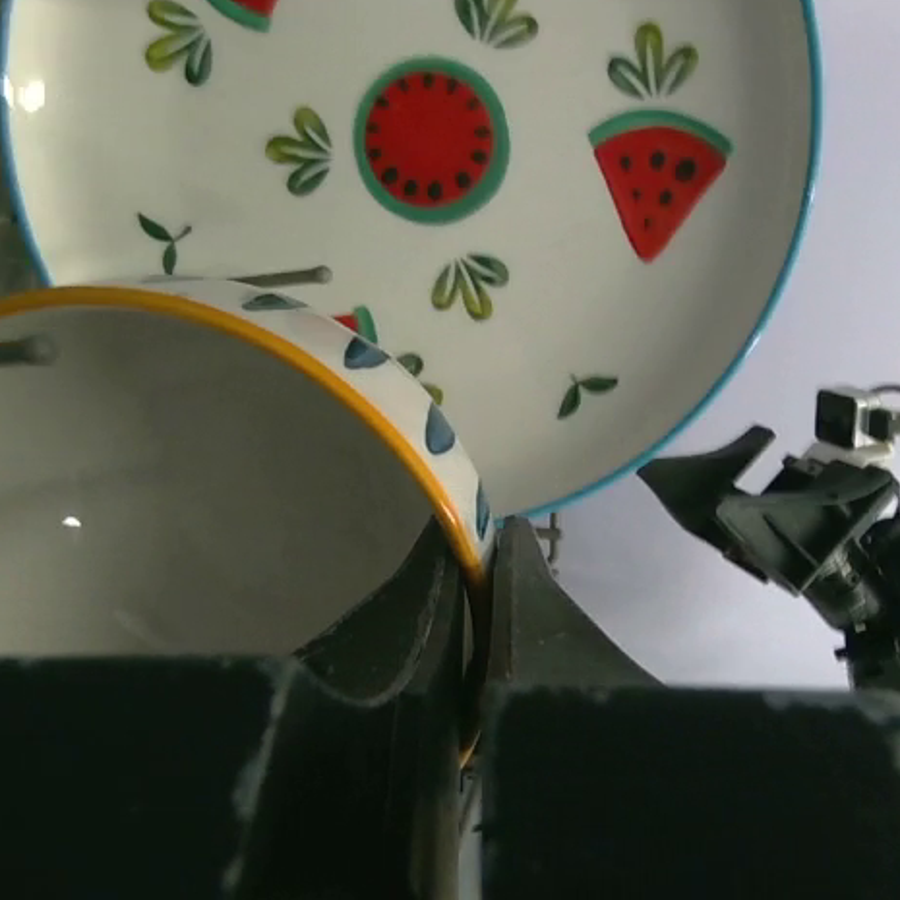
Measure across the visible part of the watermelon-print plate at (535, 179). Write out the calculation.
Real size ≈ 19.8 cm
Edge pixels: (31, 242), (796, 242)
Apparent size = 796 − 31 = 765 px
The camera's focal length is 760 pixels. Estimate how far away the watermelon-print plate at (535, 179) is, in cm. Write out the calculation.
Depth = focal length × real size ÷ apparent size = 760 × 19.8 ÷ 765 = 19.7 cm
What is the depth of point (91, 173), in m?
0.201
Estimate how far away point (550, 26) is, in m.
0.192
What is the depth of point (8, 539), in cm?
15.2
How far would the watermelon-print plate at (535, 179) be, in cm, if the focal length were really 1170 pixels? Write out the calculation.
Depth = focal length × real size ÷ apparent size = 1170 × 19.8 ÷ 765 = 30.3 cm
